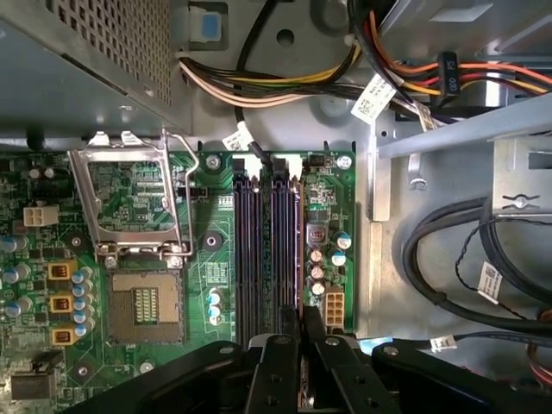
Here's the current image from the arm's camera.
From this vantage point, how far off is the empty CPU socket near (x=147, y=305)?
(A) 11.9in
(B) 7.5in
B
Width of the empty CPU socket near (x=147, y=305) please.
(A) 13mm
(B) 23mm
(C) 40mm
C
